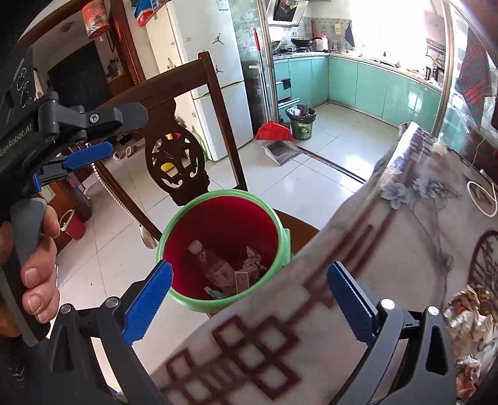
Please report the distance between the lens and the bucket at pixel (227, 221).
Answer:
446 millimeters or so.
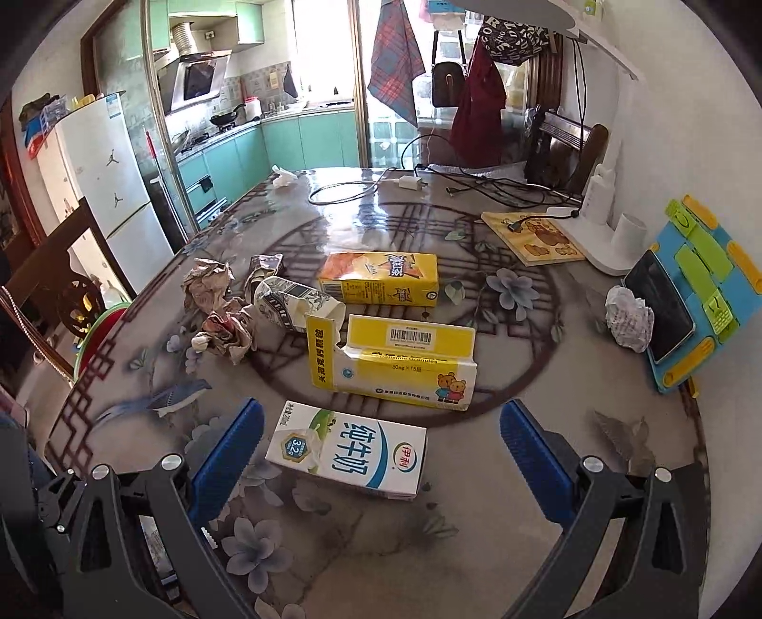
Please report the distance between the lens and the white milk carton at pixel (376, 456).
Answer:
185 millimeters or so.
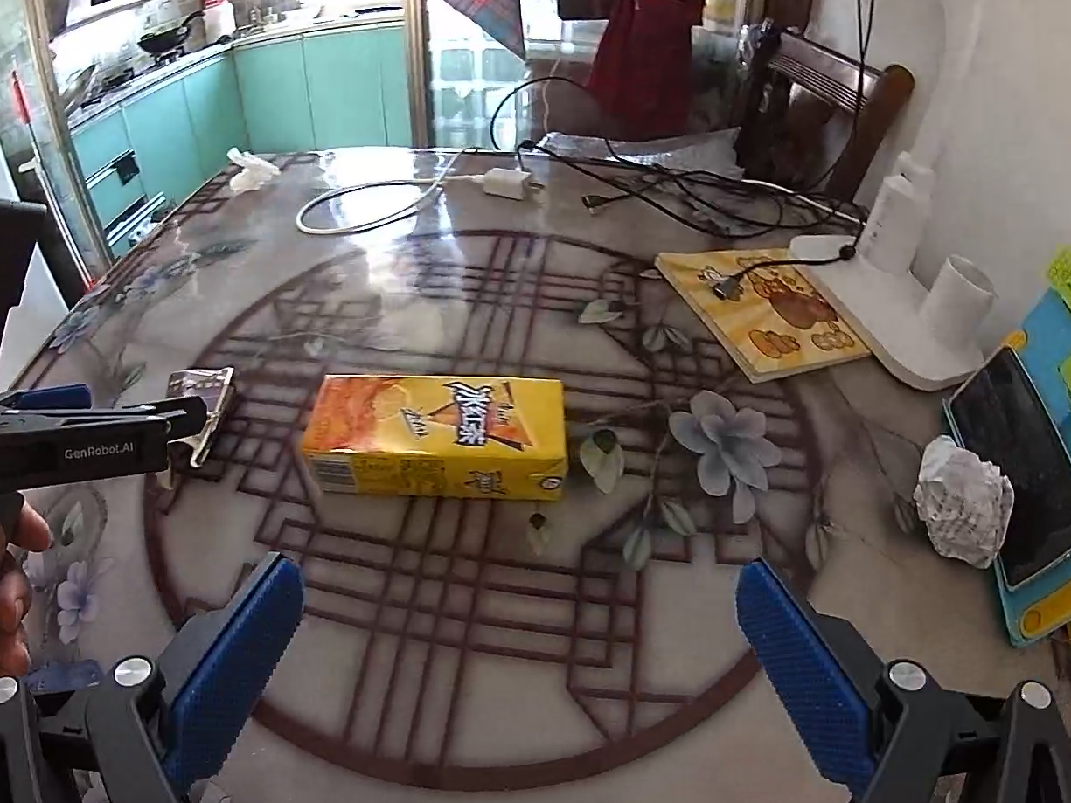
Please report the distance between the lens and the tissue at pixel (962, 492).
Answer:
220 millimeters or so.
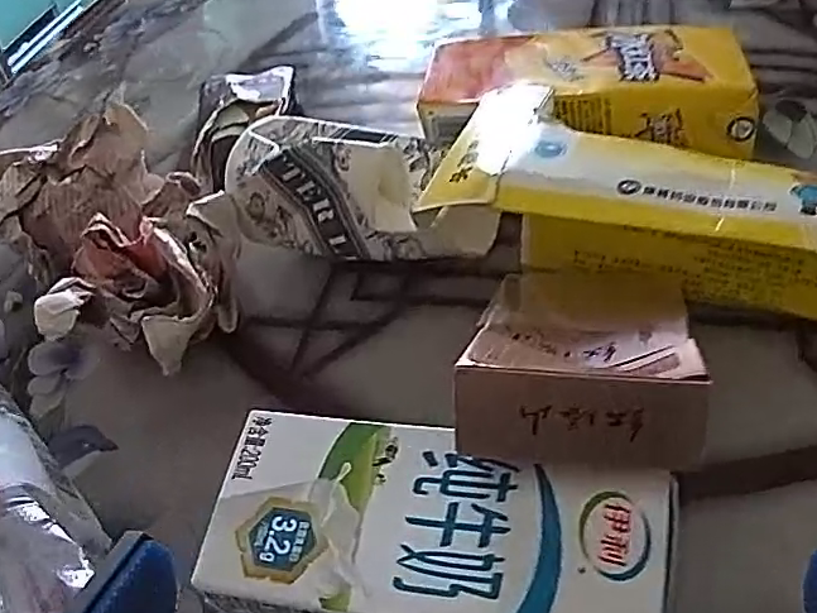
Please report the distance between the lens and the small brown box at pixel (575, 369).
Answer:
164 millimeters or so.
